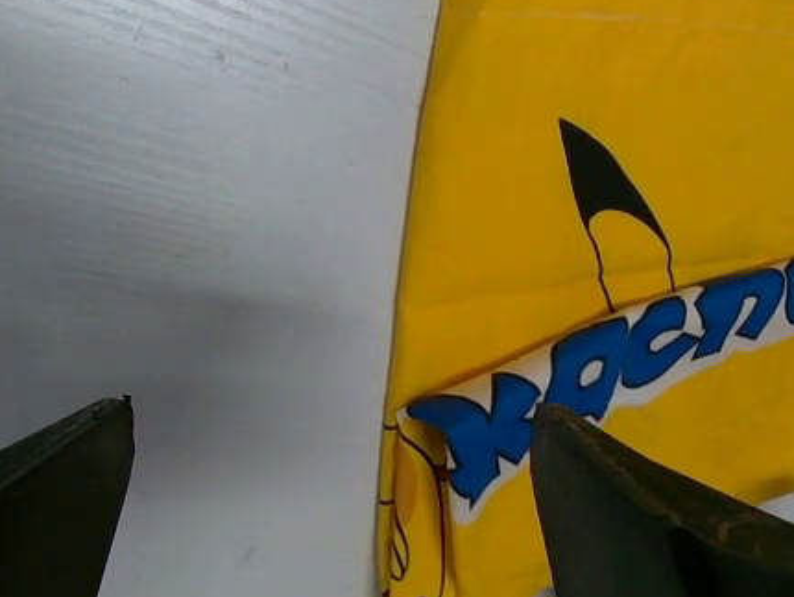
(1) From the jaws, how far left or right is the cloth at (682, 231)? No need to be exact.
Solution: Right 14 centimetres.
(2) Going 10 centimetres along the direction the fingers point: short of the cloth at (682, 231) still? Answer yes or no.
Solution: Yes.
